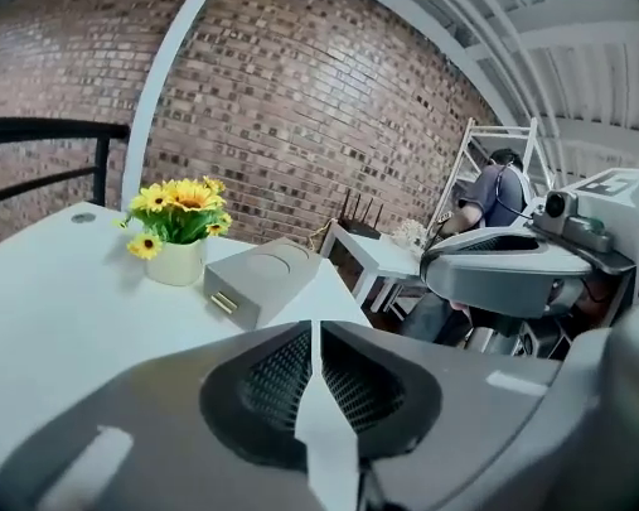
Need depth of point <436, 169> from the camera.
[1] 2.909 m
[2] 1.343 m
2
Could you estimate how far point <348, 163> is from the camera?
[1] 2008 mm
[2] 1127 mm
2
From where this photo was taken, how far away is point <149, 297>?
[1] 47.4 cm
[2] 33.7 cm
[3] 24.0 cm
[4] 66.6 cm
3
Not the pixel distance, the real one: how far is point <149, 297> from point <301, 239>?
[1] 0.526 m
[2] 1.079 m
2
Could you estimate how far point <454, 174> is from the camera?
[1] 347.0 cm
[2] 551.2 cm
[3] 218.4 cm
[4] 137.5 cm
4
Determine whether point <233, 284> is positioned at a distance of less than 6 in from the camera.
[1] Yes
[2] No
2
